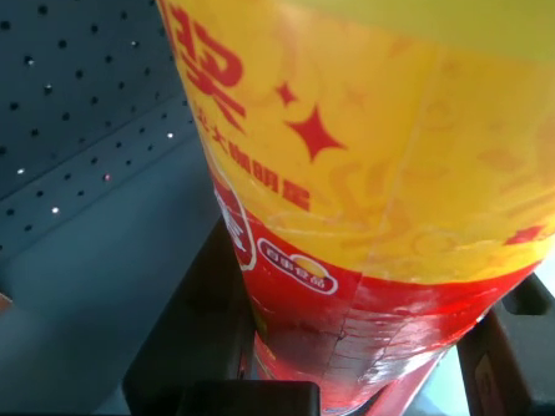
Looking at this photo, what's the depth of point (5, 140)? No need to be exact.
It's 0.31 m away.
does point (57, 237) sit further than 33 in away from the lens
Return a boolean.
False
